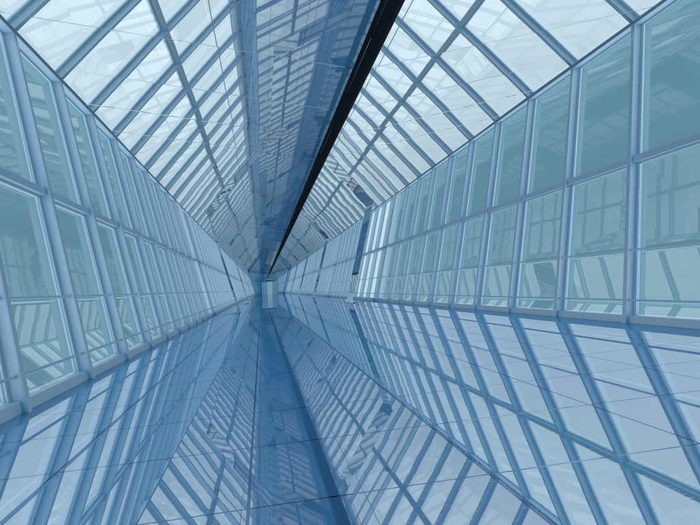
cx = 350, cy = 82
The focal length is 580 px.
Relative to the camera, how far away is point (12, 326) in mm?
5073

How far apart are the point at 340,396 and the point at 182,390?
5.92ft

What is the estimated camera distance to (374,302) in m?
23.2

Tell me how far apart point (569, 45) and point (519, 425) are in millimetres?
7526

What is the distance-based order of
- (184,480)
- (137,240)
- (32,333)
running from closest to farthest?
(184,480), (137,240), (32,333)

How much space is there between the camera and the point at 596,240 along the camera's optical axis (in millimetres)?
35665

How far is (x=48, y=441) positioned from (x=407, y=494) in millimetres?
2704

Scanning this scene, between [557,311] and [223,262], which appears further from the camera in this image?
[223,262]

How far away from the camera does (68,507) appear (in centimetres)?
249

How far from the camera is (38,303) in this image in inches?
867

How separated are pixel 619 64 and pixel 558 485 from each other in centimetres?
4751

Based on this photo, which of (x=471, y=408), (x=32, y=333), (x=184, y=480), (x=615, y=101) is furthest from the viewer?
(x=615, y=101)

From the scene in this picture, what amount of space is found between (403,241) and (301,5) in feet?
59.0

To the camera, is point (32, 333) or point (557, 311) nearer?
point (557, 311)

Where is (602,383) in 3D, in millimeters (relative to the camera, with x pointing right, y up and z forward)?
(1791, -2135, 4104)

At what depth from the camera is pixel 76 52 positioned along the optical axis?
8.53m

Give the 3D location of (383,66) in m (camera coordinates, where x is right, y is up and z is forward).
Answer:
(0.46, 0.21, 7.98)

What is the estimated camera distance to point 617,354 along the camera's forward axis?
530 cm

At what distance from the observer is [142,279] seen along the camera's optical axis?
20639 mm

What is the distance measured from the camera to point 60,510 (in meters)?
2.46

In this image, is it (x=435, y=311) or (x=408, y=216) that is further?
(x=408, y=216)

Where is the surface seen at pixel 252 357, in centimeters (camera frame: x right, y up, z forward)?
(-128, -360, 758)

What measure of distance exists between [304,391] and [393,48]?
13.4 feet
